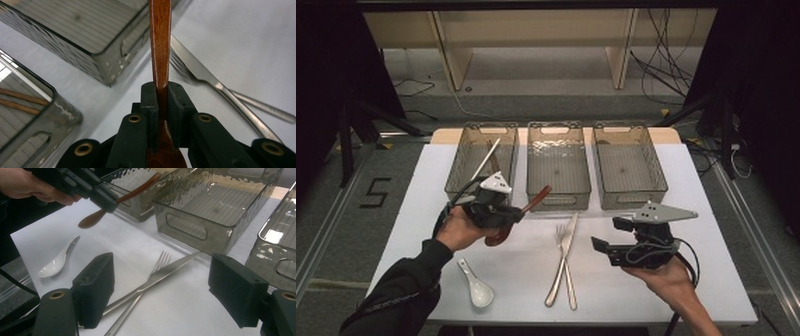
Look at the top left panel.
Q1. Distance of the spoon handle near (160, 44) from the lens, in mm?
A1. The spoon handle near (160, 44) sits about 83mm away.

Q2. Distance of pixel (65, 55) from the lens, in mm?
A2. Around 200mm.

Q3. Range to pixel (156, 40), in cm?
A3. Roughly 8.3cm from the viewpoint.

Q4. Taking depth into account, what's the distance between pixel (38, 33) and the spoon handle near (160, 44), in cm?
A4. Best guess: 18.6cm.

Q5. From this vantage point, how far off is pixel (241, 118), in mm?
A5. 203mm or so.

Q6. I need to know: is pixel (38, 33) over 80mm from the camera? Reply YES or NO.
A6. YES

